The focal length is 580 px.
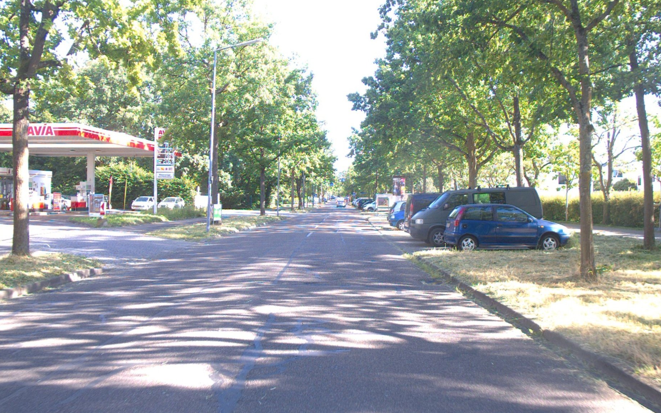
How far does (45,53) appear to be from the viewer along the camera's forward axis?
15130 millimetres

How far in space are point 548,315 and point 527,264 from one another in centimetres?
621

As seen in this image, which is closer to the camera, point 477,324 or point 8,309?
point 477,324

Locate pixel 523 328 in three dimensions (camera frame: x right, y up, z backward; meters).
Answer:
(2.46, -1.49, -7.41)

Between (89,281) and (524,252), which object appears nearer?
(89,281)

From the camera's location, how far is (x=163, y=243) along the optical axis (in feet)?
76.3

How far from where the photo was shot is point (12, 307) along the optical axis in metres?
9.64

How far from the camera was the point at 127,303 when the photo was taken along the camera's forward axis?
9361 mm

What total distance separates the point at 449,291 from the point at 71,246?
1520cm

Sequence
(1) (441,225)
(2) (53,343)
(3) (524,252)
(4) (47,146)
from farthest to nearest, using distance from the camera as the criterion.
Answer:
(4) (47,146)
(1) (441,225)
(3) (524,252)
(2) (53,343)

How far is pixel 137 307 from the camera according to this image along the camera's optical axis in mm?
8973

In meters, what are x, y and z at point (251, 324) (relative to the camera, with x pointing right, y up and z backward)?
(-0.98, -1.40, -7.25)

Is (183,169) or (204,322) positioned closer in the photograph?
(204,322)

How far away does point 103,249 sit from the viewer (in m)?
19.8

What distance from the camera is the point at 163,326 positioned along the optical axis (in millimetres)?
7462

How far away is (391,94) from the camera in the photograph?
44.0m

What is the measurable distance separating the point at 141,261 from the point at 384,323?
11373 millimetres

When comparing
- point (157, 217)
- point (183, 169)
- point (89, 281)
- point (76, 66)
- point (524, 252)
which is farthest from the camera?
point (183, 169)

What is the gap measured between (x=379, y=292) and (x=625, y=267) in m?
6.32

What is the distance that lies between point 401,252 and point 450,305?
9.00 metres

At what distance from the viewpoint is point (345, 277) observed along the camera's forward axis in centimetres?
1198

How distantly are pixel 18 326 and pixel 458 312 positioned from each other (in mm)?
6111

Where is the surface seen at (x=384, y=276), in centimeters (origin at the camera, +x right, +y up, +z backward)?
(116, -142, -1250)
